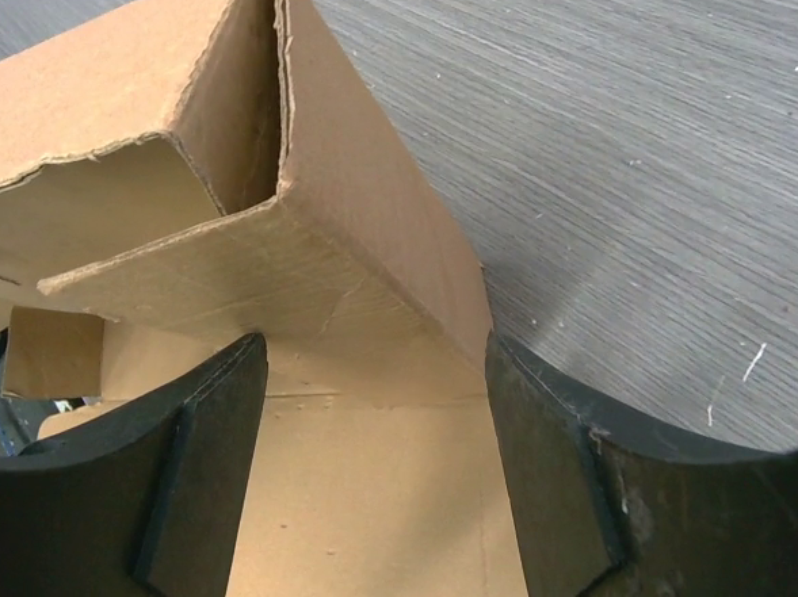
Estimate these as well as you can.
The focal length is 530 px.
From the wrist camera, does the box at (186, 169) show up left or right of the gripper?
left
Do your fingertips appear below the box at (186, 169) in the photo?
yes
